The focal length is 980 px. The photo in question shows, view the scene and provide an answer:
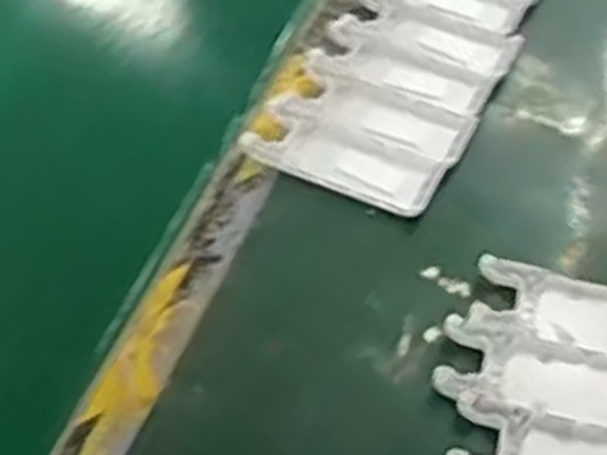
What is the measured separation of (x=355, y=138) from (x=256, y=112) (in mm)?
61

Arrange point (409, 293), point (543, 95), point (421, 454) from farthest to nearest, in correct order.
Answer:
point (543, 95) > point (409, 293) > point (421, 454)

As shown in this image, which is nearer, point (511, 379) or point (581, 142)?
point (511, 379)

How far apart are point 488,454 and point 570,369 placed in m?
0.063

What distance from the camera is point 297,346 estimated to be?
0.465 m

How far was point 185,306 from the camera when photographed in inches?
19.13

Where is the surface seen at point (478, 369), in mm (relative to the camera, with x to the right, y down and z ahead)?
(81, 66, 455)

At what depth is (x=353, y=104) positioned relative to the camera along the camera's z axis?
0.559 meters

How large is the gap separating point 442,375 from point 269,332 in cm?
8.4

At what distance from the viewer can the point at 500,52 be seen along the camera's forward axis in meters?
0.588

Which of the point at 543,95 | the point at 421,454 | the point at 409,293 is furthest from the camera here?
the point at 543,95

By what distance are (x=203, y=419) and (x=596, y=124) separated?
10.80 inches

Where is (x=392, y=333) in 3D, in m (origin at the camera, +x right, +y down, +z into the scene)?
(0.043, 0.051, 0.474)

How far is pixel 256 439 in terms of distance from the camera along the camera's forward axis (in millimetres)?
437

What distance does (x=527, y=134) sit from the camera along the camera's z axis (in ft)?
1.781

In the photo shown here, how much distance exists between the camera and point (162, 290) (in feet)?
1.609

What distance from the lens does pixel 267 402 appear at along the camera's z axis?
0.447 meters

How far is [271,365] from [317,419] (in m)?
0.034

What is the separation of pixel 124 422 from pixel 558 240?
23.0 centimetres

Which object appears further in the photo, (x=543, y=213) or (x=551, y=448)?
(x=543, y=213)

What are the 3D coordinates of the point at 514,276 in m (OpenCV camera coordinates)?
(0.105, 0.024, 0.485)

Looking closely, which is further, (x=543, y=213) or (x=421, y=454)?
(x=543, y=213)

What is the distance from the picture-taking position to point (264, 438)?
1.433 feet
